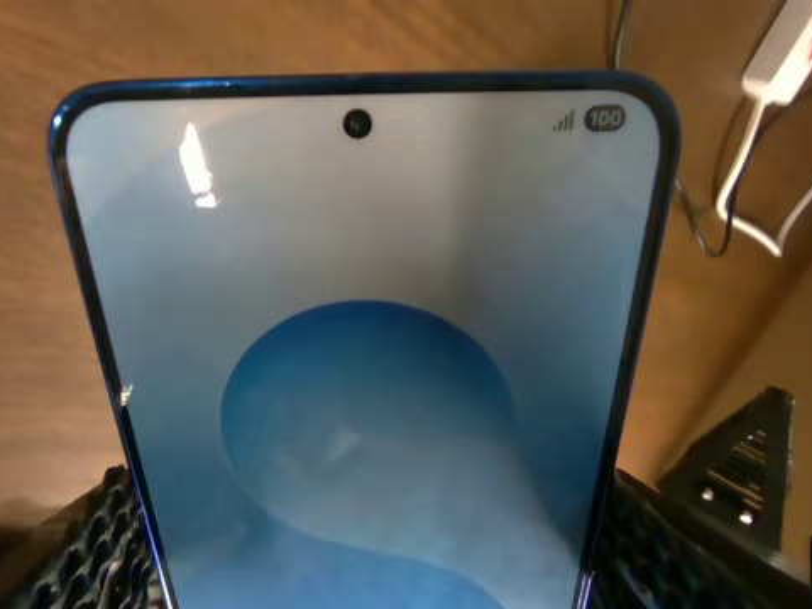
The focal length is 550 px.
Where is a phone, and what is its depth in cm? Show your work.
Position in the image: (366, 242)
Edges: (97, 340), (638, 340)
Apparent span = 638 − 97 = 541 px
True span ≈ 7.7 cm
Depth = focal length × true span / apparent span = 550 × 7.7 / 541 = 7.8 cm
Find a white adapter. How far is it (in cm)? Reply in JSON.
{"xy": [790, 51], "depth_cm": 43.2}
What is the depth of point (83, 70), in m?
0.210
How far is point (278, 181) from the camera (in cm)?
6.9
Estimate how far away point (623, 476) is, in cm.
8.7
